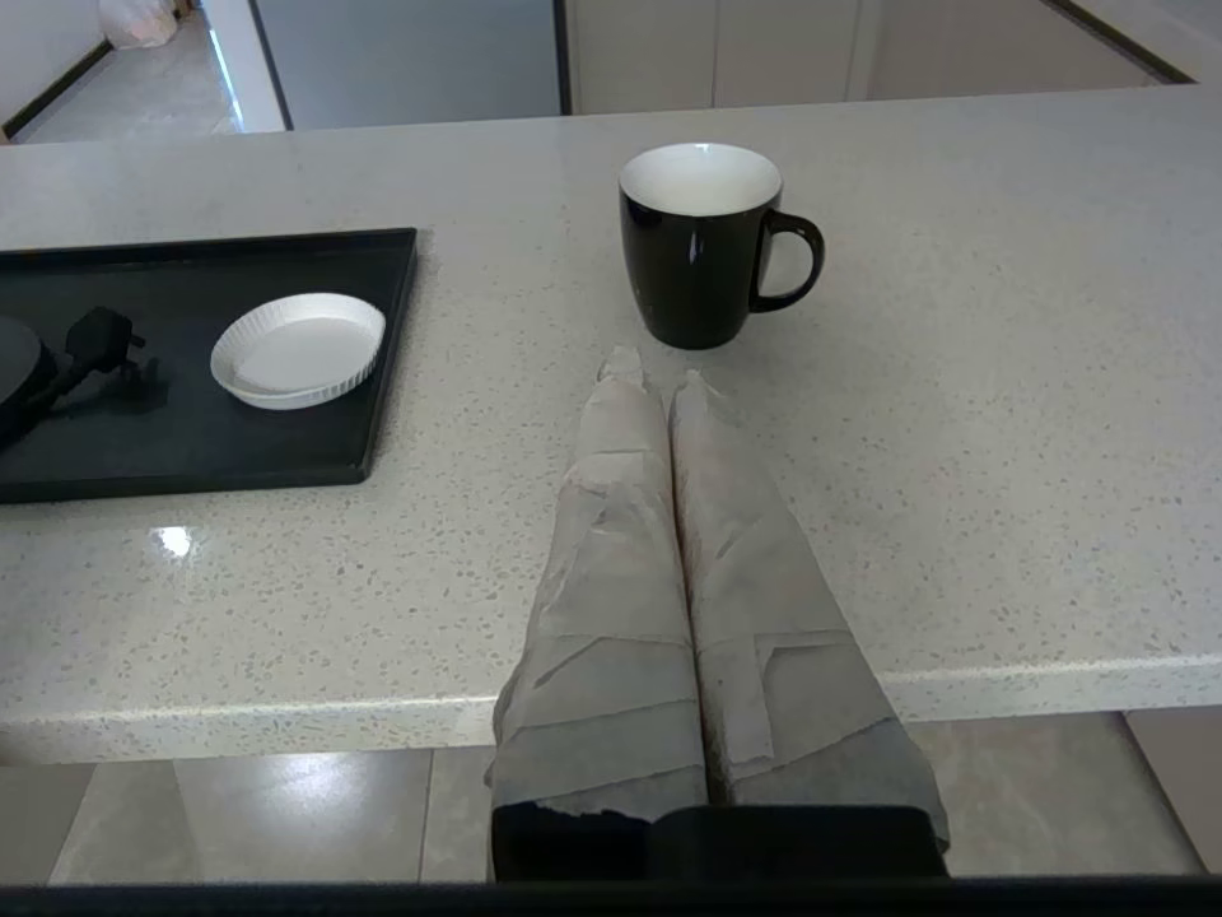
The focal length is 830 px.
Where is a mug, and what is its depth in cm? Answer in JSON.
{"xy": [704, 242], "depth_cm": 42.6}
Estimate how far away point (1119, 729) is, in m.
1.223
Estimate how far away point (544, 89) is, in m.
1.664
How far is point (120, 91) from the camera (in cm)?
323.4
